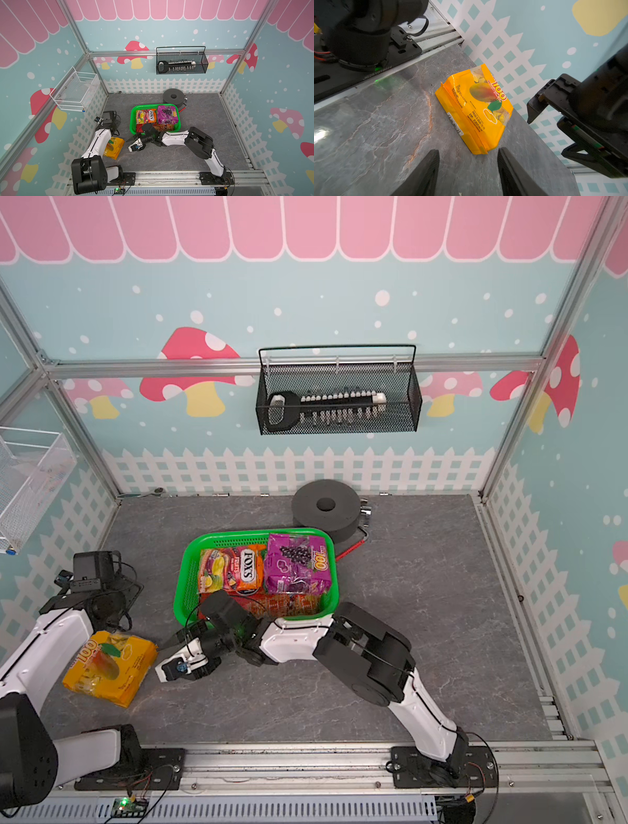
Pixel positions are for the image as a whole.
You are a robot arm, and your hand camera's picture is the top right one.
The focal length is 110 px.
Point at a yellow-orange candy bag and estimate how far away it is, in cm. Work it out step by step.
Location: (473, 108)
Edge pixels: (455, 74), (499, 140)
Apparent size = √((499 − 455)² + (140 − 74)²) = 79 px
Actual size ≈ 13.3 cm
Distance from the camera = focal length × actual size / apparent size = 110 × 13.3 / 79 = 18.5 cm
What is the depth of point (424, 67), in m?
0.239
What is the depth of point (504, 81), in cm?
44.4
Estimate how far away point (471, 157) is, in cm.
20.8
